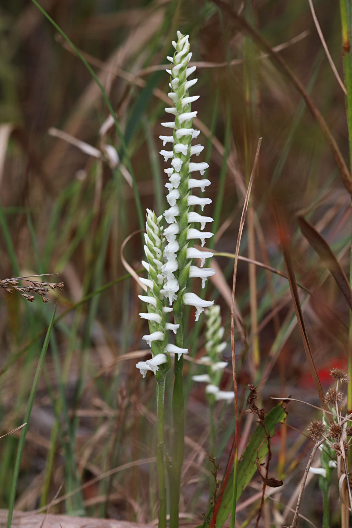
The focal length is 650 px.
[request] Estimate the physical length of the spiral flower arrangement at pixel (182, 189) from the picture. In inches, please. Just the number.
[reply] 5.8
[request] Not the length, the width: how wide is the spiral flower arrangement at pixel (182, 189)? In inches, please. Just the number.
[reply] 0.8
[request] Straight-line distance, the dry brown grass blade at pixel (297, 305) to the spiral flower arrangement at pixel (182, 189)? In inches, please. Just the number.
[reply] 3.3
